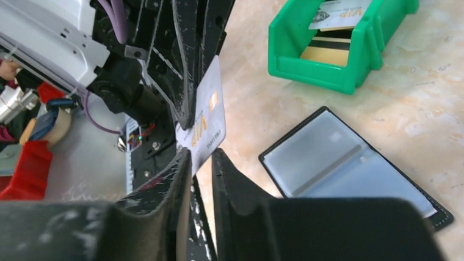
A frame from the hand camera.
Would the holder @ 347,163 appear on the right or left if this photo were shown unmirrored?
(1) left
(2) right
2
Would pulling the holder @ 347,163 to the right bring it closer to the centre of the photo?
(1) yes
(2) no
2
